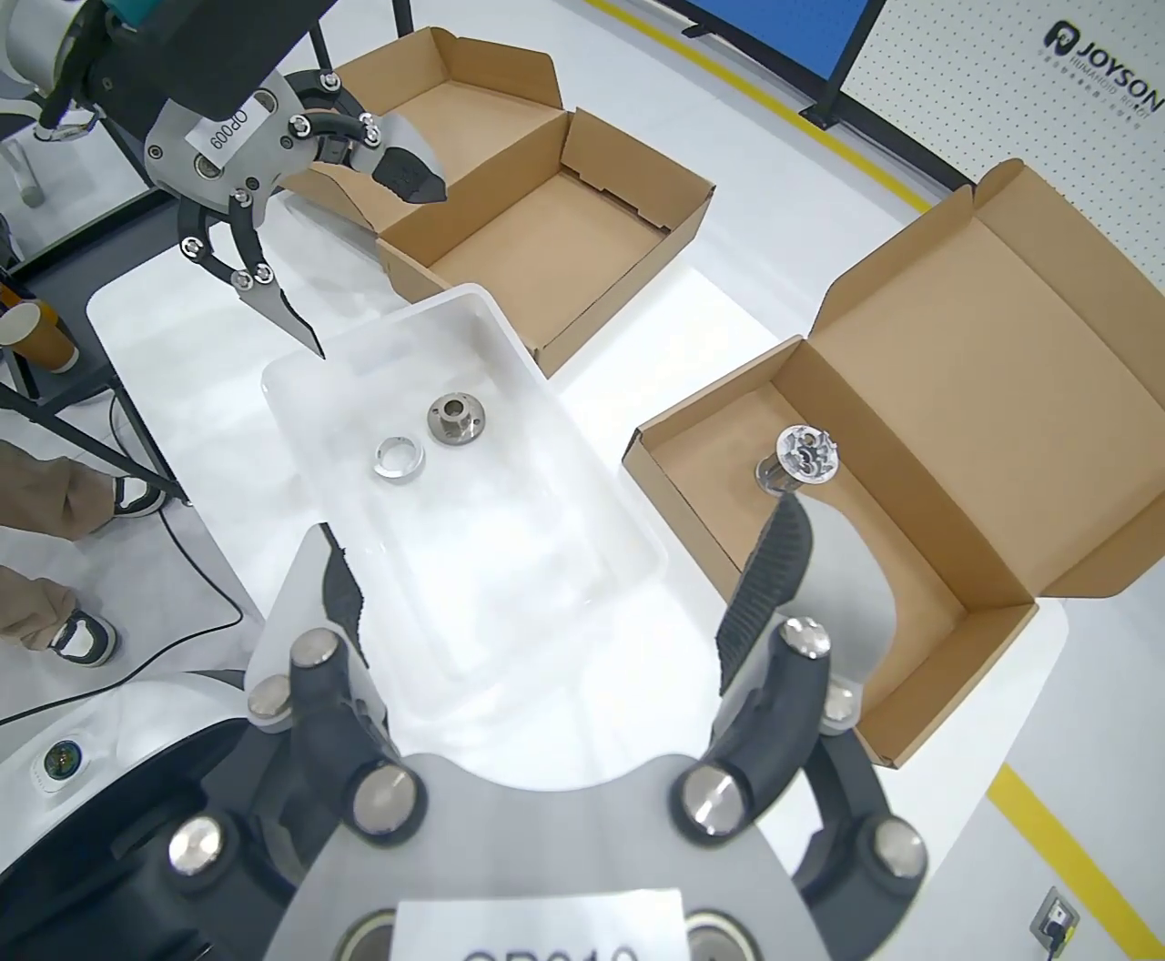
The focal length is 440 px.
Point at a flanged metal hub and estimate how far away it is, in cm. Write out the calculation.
Location: (457, 419)
Opposite edges: (429, 428), (483, 410)
Size in the image = sqrt((483 - 429)**2 + (428 - 410)**2) = 57 px
Real size ~ 5.5 cm
Depth = focal length * real size / size in the image = 440 * 5.5 / 57 = 42.5 cm
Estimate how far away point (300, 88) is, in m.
0.206
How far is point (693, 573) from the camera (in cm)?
40.5
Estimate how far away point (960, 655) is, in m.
0.354
